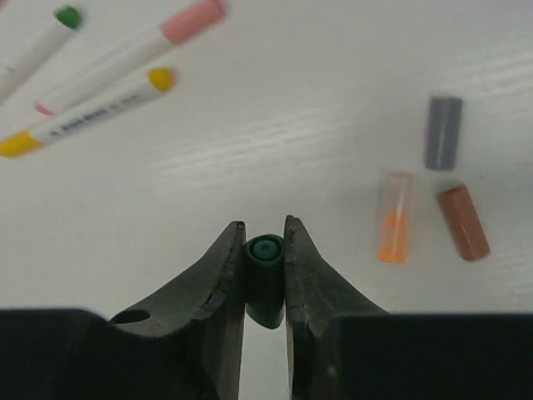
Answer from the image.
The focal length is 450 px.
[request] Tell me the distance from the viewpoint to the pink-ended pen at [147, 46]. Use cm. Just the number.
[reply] 22.6
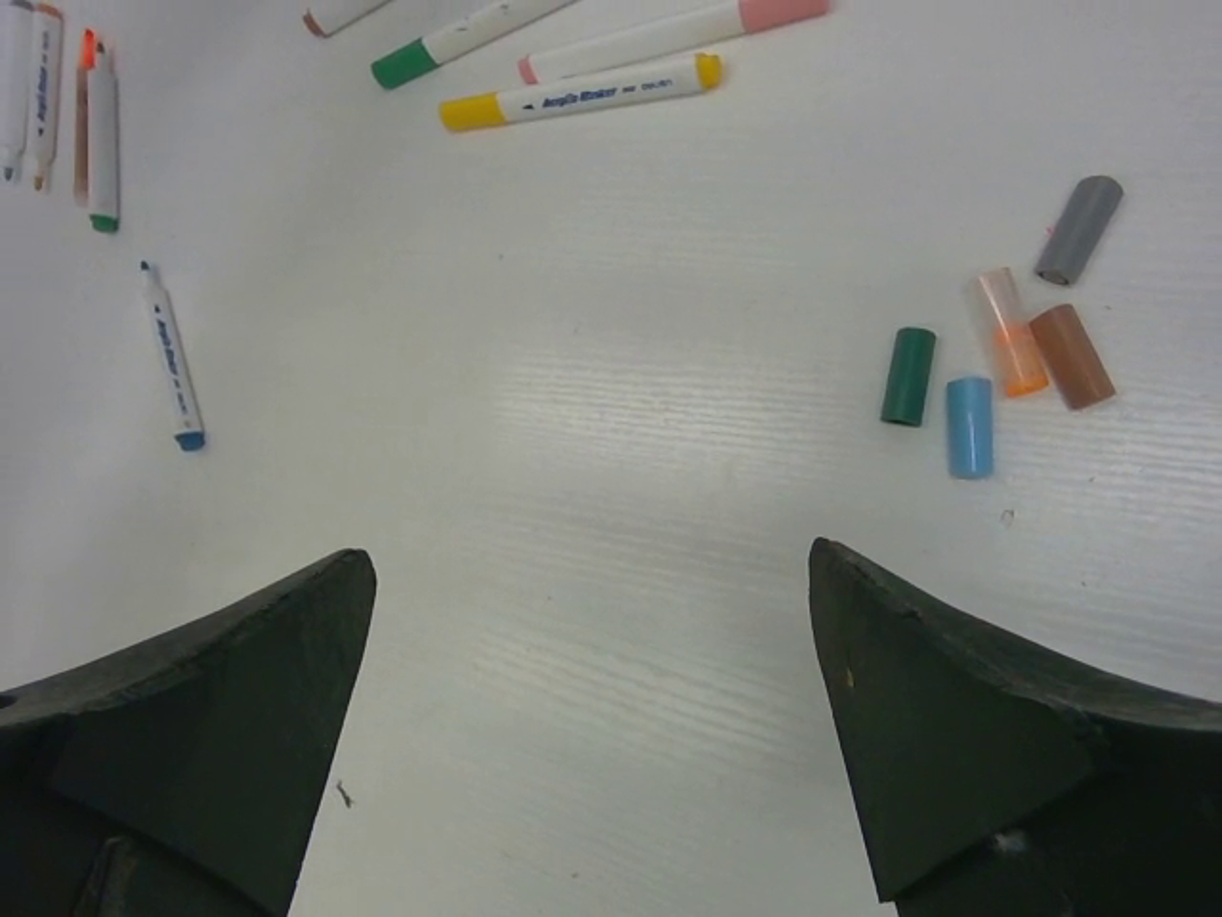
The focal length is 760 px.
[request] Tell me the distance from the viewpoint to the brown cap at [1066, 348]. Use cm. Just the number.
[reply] 21.6
